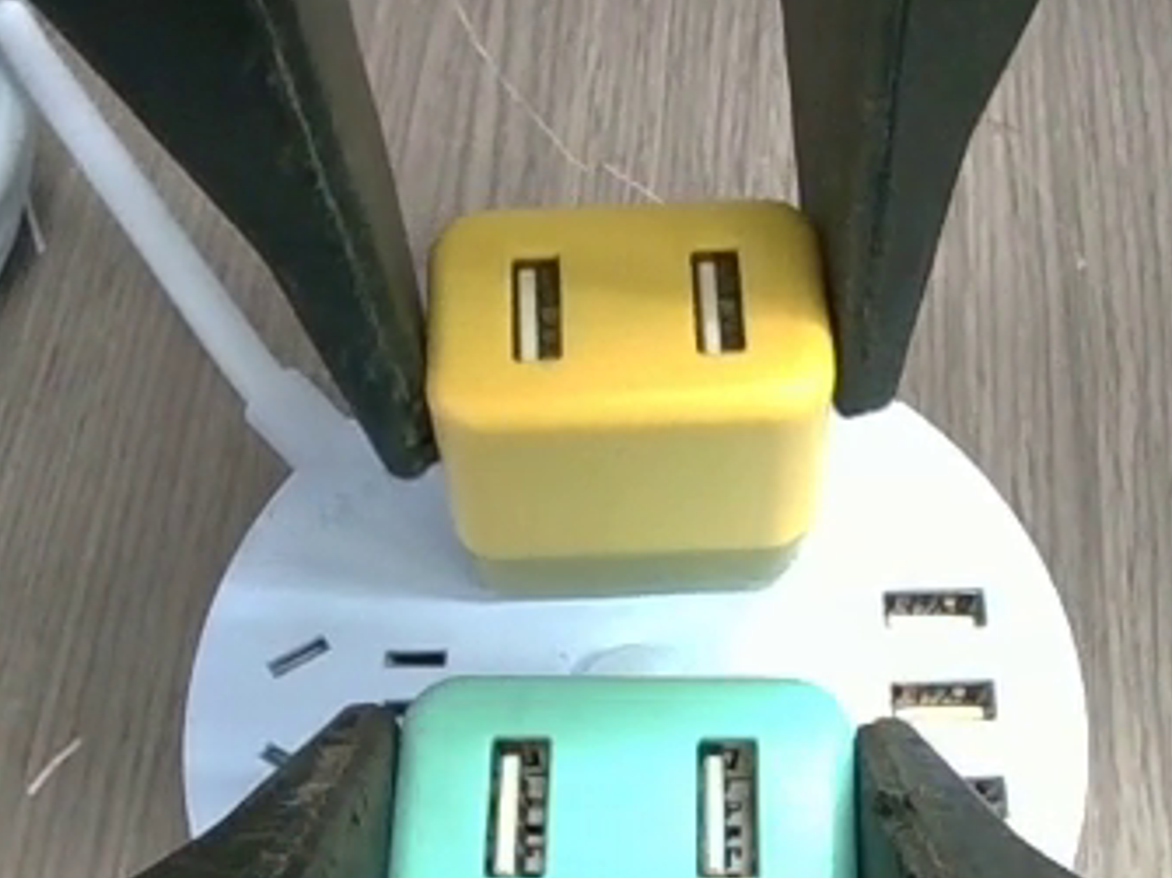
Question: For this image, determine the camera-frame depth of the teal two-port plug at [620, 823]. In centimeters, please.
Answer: Roughly 12.8 centimeters from the viewpoint.

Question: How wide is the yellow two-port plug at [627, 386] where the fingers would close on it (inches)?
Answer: It measures about 1.5 inches.

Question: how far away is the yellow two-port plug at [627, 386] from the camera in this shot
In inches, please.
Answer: About 5.7 inches.

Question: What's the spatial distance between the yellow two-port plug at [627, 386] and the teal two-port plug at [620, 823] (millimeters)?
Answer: ~42 millimeters

